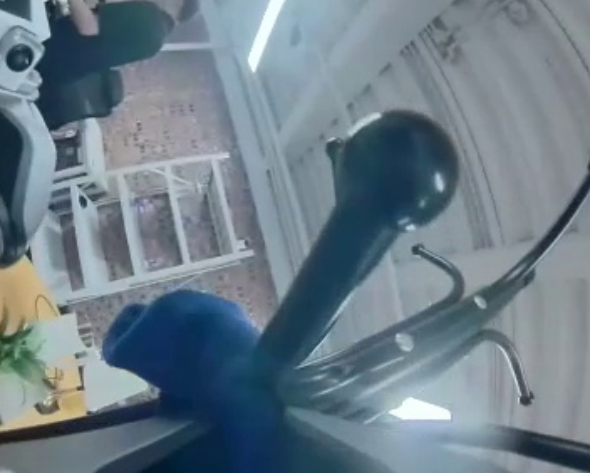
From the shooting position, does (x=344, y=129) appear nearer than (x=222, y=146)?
Yes

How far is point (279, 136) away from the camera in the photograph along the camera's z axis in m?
2.824

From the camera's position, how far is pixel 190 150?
2.882 metres

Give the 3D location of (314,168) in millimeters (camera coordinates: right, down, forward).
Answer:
(228, -782, 2958)

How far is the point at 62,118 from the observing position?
1560 mm

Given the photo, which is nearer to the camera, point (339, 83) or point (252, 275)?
point (339, 83)

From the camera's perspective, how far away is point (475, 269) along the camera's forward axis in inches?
50.50

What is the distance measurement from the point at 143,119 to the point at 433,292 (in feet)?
11.639

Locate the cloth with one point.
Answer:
[193,361]

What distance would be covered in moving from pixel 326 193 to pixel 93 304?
2802 mm

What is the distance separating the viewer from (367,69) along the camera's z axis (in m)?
1.837

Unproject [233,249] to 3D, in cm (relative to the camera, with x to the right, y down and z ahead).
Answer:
(-54.0, 10.4, 220.2)

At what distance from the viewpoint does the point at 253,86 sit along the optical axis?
3013 mm

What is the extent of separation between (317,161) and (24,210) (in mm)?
2936

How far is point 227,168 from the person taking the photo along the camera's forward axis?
9.938ft

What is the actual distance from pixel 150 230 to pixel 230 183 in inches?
43.22

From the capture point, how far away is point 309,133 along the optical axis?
8.682 ft

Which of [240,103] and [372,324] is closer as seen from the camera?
[372,324]
